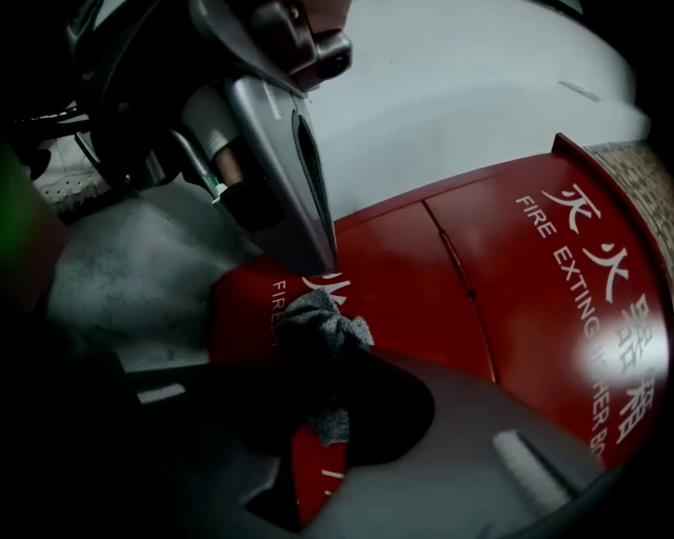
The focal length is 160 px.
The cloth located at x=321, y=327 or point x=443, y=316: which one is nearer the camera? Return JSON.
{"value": "point x=443, y=316"}
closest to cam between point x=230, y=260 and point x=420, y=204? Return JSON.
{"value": "point x=420, y=204"}
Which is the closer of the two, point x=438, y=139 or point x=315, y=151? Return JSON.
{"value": "point x=315, y=151"}
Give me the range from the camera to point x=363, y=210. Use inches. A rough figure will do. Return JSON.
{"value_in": 6}
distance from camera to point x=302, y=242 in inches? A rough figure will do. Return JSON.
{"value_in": 3}
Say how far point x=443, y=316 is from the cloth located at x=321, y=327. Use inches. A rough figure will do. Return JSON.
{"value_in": 3}
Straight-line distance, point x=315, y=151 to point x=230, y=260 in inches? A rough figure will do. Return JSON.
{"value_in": 13}
